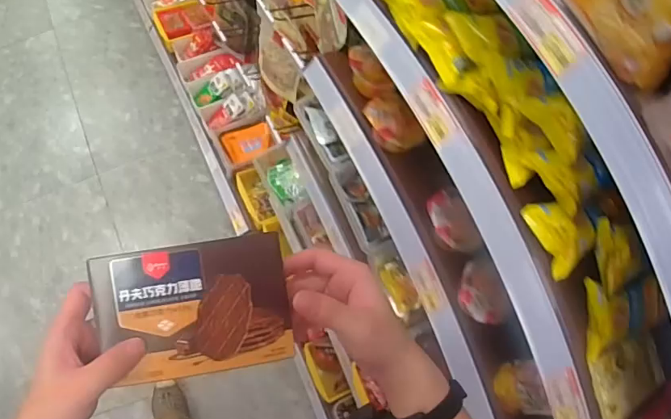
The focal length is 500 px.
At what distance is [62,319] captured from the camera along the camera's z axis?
1.103 ft

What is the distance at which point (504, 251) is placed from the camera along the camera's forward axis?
1.707 ft

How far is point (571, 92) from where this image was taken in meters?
0.37

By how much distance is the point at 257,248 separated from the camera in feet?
1.24

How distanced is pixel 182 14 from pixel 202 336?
1.67 meters

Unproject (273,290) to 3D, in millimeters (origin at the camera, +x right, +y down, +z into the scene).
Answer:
(-48, 62, 380)

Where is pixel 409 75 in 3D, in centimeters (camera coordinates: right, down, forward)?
(9.3, -15.6, 57.2)

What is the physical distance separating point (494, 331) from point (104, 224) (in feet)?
4.45

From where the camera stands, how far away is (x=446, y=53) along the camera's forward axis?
53.3 cm

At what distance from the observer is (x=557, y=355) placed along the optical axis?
48.2 centimetres

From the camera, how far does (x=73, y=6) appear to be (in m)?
1.93

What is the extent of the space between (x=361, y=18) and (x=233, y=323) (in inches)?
16.59

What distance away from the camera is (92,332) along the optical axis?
34.7 cm

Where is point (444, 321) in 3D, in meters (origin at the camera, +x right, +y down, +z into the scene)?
(0.162, 0.154, 0.688)

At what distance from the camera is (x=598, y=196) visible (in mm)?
483
